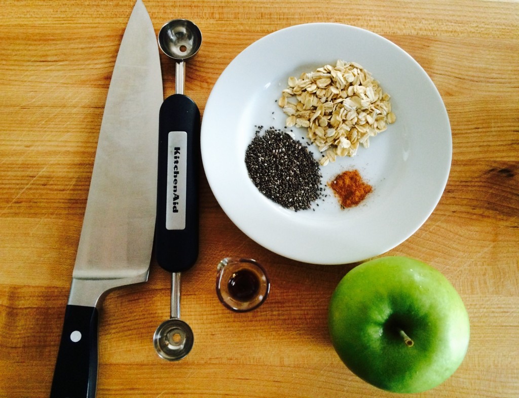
Operator: The pile of rolled oats at (337, 108) — how wide is it in reality? No need to be exact.
Robot: 7 centimetres
Operator: Looking at the picture, what's the actual width of the pile of chia seeds at (283, 169)? No need to be exact.
Robot: 6 centimetres
Operator: Would the green apple make it through a 10 centimetres-wide passage? Write 1 for yes and 0 for no.
Robot: 1
Operator: 4 centimetres wide hole, the stainless steel measuring spoon pass or not
Write 1 for yes and 0 for no.
Robot: 1
Operator: What's farther from the viewpoint: the green apple or the white ceramic plate?
Robot: the white ceramic plate
Operator: will need to grip the white ceramic plate, how wide is it
No need to be exact.
Robot: 17 centimetres
